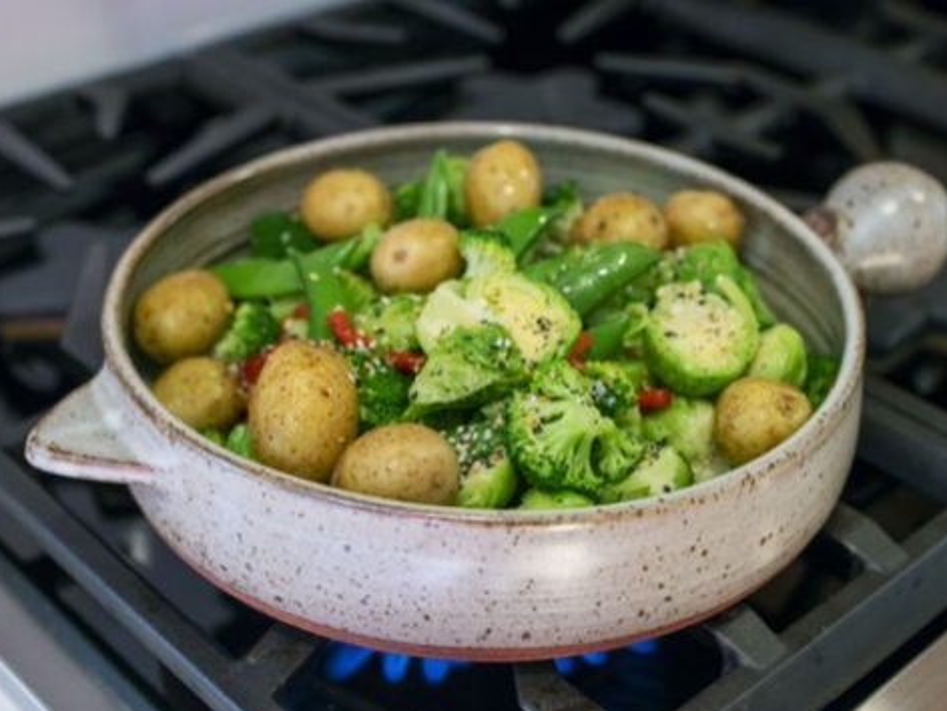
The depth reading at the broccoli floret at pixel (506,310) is 757 millimeters.
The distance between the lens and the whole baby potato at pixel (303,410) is 716 millimeters.
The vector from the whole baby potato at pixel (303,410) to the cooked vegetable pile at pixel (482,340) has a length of 66 millimeters.
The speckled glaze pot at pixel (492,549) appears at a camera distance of 665 millimeters.
